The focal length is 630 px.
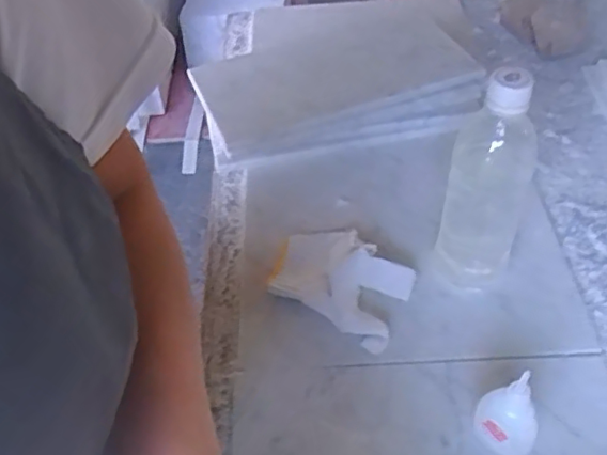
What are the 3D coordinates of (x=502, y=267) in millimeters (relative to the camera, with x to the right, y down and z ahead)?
(178, 36, 565)

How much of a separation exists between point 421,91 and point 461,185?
0.744 ft

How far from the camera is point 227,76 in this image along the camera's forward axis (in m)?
0.72

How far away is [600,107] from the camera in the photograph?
2.461 feet

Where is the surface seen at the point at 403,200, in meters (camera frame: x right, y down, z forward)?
(0.103, -0.028, 0.653)

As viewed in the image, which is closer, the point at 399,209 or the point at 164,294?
the point at 164,294

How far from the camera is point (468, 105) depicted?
0.71m

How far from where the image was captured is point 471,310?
0.56 metres

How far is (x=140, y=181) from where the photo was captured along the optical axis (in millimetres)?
349

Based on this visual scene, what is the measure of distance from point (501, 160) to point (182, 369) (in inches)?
12.48

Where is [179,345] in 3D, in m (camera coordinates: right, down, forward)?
(-0.063, 0.060, 0.319)

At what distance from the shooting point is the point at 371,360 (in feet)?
1.73

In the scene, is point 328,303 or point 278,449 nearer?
point 278,449

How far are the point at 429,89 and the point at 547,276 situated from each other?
237 millimetres

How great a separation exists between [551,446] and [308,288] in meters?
0.23

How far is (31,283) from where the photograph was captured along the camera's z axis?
20.2 cm

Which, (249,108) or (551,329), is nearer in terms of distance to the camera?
(551,329)

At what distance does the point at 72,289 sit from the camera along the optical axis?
0.736 feet

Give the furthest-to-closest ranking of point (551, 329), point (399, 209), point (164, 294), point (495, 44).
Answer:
point (495, 44), point (399, 209), point (551, 329), point (164, 294)

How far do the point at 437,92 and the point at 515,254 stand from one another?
209 millimetres

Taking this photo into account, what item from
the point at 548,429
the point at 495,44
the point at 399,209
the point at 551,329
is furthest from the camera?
the point at 495,44

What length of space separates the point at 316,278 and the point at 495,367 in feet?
0.55

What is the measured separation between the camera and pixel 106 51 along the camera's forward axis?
0.29m
